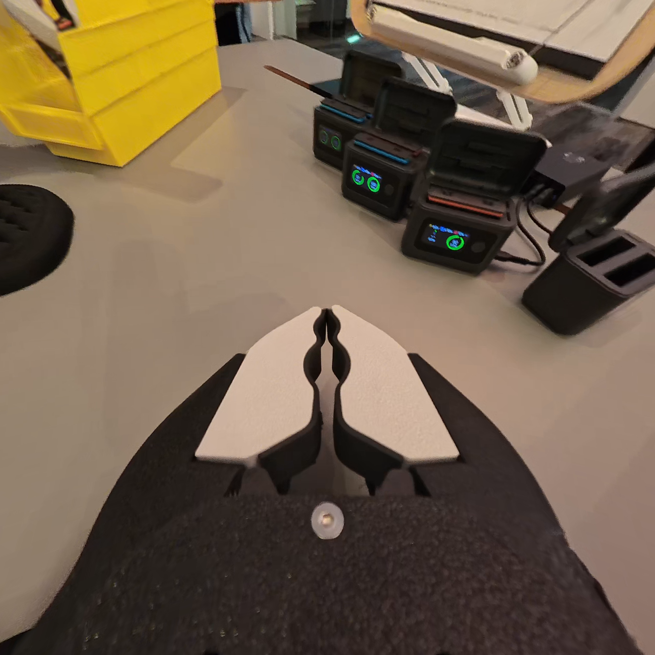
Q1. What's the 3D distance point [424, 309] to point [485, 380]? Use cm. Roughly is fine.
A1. Point [424, 309] and point [485, 380] sit about 7 cm from each other.

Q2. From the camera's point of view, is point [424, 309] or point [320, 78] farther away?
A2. Seen from the camera, of point [320, 78] and point [424, 309] the further one is point [320, 78].

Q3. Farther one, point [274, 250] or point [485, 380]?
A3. When point [274, 250] and point [485, 380] are compared by camera distance, the farther is point [274, 250].

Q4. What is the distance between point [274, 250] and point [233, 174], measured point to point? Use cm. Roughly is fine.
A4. Between point [274, 250] and point [233, 174], the distance is 13 cm.

